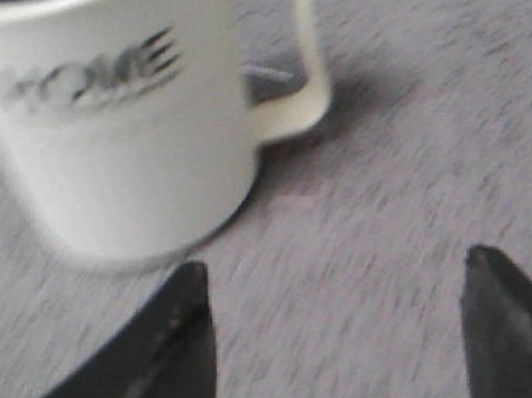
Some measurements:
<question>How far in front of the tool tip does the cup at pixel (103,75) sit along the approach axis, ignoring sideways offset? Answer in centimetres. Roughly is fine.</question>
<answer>about 9 cm</answer>
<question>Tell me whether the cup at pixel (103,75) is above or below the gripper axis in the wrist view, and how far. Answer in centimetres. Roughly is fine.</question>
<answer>1 cm up</answer>
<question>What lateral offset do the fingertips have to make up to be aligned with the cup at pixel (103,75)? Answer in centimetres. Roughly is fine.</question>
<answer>6 cm to the left</answer>
